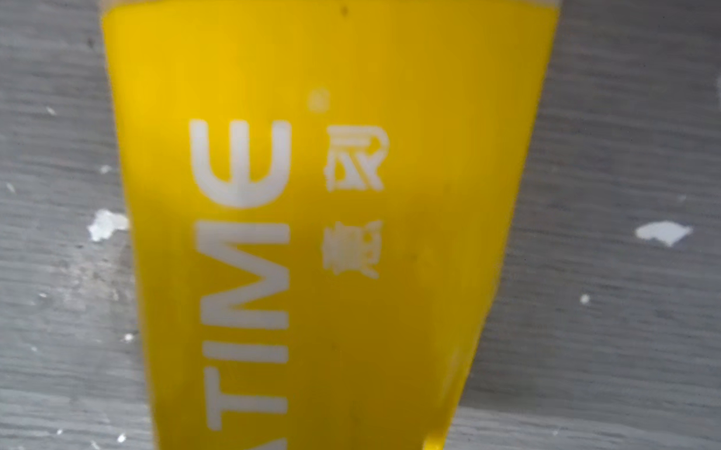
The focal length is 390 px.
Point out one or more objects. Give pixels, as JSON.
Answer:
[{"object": "yellow spaghetti bag", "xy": [328, 198]}]

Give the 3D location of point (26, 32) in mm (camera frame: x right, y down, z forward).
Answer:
(-69, -37, 72)

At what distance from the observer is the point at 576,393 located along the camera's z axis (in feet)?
0.373

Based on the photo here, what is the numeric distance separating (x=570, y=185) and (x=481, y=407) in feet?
0.191

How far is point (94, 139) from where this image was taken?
7.9cm

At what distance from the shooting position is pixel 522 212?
98mm

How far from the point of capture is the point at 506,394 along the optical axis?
112 mm

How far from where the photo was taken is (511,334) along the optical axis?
0.107 metres

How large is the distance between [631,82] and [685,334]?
6.1cm

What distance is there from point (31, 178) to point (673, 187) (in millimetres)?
144

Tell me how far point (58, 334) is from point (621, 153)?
0.140m

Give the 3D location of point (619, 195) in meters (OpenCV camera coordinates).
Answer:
(0.056, -0.006, 0.099)

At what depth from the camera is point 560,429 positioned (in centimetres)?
11.6

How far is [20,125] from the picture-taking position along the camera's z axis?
2.99 inches

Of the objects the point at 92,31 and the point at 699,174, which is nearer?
the point at 92,31

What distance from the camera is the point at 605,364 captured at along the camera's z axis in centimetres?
11.2
